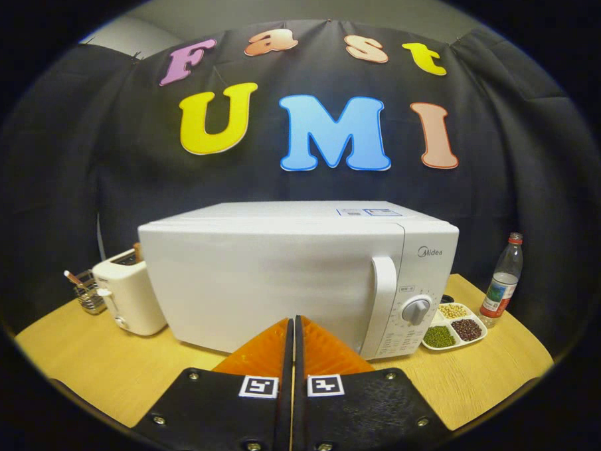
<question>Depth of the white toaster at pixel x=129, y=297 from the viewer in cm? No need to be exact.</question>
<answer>25cm</answer>
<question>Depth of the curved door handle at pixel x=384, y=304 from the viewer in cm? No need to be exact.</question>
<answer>21cm</answer>
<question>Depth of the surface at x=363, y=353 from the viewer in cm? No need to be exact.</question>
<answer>24cm</answer>
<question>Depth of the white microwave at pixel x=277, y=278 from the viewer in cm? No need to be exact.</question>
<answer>22cm</answer>
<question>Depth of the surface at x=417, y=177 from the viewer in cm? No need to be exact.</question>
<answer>62cm</answer>
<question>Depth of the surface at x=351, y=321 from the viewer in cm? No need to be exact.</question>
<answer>23cm</answer>
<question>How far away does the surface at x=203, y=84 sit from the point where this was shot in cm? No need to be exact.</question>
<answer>61cm</answer>
